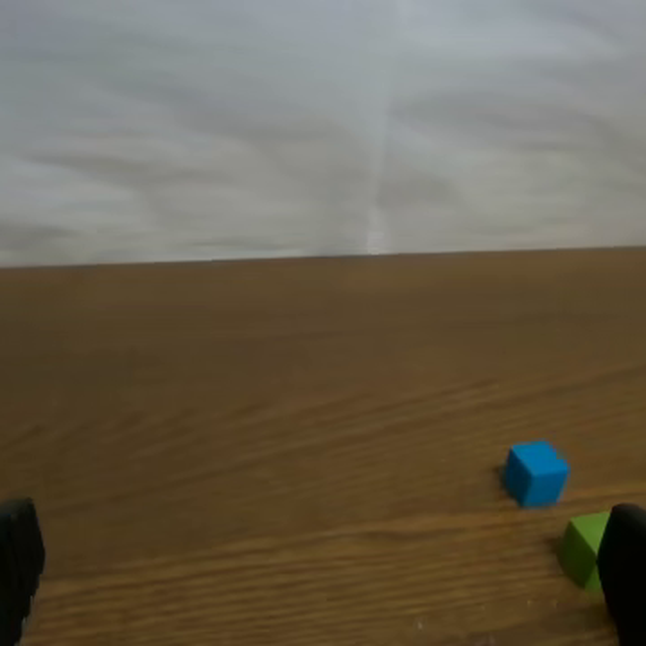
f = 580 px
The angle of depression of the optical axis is 29 degrees.
